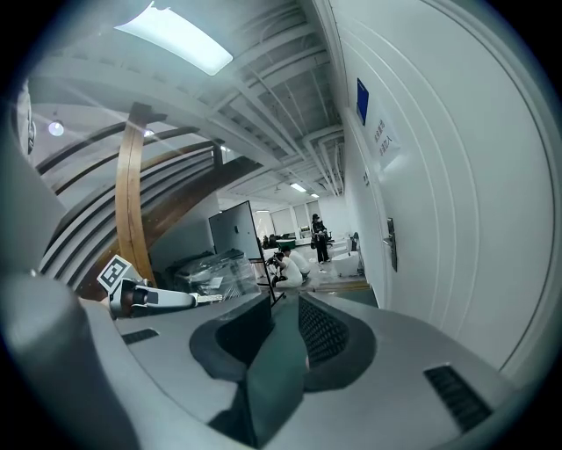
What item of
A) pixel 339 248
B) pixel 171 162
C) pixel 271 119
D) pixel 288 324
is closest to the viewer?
pixel 271 119

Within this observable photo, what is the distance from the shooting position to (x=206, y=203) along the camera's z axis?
100.98 inches

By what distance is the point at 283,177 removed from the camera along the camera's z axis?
3435 mm

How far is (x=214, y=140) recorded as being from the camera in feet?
4.13

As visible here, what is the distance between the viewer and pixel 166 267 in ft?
5.21

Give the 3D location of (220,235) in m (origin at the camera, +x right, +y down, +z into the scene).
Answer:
(-1.144, 0.172, 2.366)

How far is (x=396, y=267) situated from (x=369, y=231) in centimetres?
91.4

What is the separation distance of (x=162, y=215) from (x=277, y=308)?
2.01 metres

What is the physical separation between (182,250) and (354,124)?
2.74 m

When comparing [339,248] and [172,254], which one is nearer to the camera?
[172,254]

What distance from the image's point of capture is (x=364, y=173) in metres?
1.01

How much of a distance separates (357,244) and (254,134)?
3.45 meters

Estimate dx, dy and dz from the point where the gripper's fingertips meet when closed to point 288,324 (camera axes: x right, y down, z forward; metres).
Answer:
(0.097, 1.242, 1.417)

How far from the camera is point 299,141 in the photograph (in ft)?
6.28

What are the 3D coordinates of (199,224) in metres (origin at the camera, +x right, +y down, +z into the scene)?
(-1.583, -0.045, 2.330)

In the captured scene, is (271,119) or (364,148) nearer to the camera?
(364,148)

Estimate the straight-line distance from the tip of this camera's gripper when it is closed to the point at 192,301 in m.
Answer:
0.18

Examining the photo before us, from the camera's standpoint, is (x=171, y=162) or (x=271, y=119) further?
(x=171, y=162)

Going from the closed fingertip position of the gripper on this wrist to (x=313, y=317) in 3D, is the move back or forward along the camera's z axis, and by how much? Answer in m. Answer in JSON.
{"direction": "back", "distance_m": 0.026}

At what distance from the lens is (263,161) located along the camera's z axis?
2.05 m

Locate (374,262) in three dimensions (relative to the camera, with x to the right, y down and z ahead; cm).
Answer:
(109.4, 41.8, 135.2)

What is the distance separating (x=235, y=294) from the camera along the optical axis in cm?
114.8

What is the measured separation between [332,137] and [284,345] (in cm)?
257.5

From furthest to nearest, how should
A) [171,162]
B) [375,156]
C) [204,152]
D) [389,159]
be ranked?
[204,152]
[171,162]
[375,156]
[389,159]

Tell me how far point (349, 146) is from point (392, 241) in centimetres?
126.2

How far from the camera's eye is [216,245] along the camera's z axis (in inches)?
97.94

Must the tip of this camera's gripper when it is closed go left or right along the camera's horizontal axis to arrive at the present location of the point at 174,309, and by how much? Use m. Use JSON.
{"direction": "left", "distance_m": 0.166}
